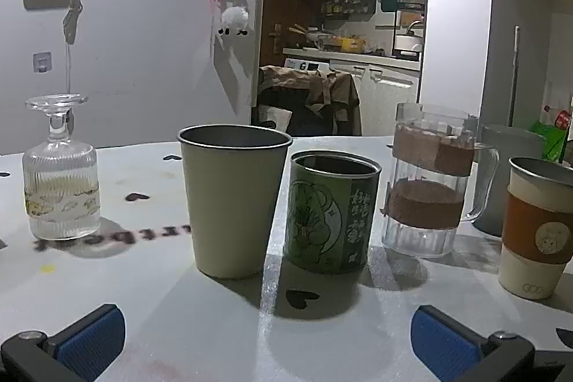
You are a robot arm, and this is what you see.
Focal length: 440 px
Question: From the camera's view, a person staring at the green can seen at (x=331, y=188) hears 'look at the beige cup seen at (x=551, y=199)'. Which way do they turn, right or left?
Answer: right

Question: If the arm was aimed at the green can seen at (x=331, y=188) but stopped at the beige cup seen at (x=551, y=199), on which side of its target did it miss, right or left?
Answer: right

